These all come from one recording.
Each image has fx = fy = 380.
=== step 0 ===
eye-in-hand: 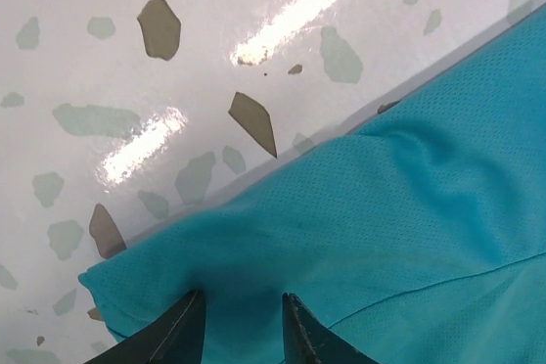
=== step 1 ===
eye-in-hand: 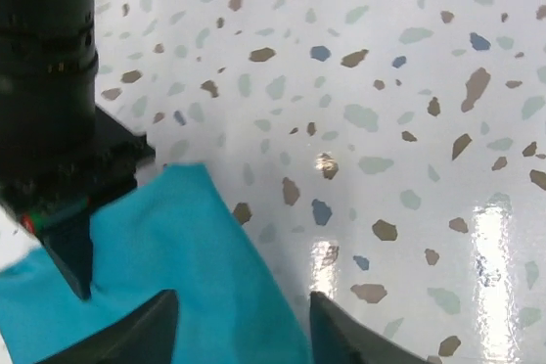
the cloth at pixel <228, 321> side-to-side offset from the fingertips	Left 0.5 inches.
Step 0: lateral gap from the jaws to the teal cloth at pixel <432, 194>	Right 2.9 inches.
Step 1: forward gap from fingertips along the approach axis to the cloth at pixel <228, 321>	1.2 inches.
